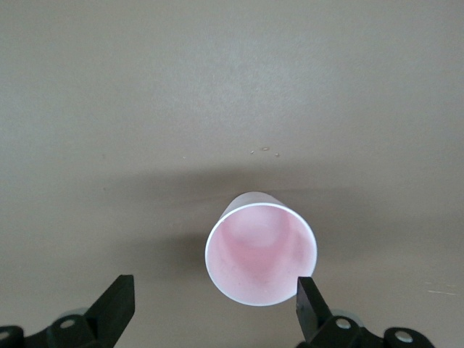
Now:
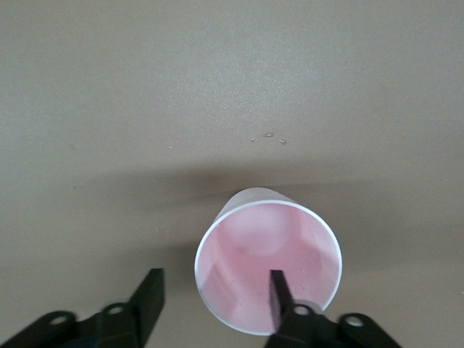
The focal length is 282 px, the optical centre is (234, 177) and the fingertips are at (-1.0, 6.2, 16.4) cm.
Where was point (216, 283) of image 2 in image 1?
[221, 268]
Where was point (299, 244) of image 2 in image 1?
[288, 240]
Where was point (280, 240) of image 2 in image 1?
[273, 235]
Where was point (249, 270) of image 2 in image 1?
[247, 258]
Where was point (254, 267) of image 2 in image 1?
[251, 256]
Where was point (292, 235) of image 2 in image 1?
[283, 233]
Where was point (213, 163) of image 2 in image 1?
[218, 171]
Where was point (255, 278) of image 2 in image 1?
[252, 264]
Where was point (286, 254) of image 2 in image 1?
[277, 247]
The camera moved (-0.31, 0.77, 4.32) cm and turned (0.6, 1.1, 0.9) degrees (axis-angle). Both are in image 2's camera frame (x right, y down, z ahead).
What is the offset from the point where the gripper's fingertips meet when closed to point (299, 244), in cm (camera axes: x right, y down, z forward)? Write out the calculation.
Match in image 1: (288, 240)
Lens distortion: small, but the shift is too small to rely on once the turn is undone
Depth: about 20.0 cm
Right of the camera = (x - centre x) * depth / focal length = (299 - 234) * 20.0 / 282 = 4.6 cm
Down from the camera = (y - centre y) * depth / focal length = (244 - 177) * 20.0 / 282 = 4.8 cm
Offset = (right, down, depth) - fingertips = (4.6, 4.8, 20.0) - (-1.0, 6.2, 16.4) = (5.6, -1.4, 3.6) cm
Is that point where the fingertips would close? no
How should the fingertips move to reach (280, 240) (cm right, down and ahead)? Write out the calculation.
Match in image 1: (273, 235)
Lens distortion: small, but the shift is too small to rely on once the turn is undone
Depth: about 22.1 cm
Right of the camera = (x - centre x) * depth / focal length = (280 - 234) * 22.1 / 282 = 3.6 cm
Down from the camera = (y - centre y) * depth / focal length = (240 - 177) * 22.1 / 282 = 4.9 cm
Offset = (right, down, depth) - fingertips = (3.6, 4.9, 22.1) - (-1.0, 6.2, 16.4) = (4.6, -1.3, 5.7) cm
Is that point where the fingertips would close? no
